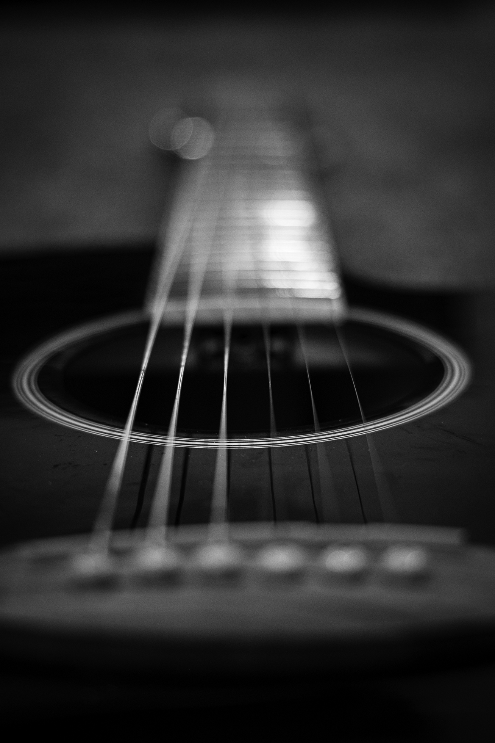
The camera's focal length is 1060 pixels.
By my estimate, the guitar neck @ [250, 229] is 0.46 m from the camera.
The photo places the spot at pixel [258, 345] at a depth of 0.38 m.
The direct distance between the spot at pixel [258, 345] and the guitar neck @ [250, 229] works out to 0.10 m.
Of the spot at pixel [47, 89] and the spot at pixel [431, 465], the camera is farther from the spot at pixel [47, 89].
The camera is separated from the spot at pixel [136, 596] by 0.24 m.
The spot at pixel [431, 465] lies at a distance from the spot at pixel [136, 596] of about 0.10 m.
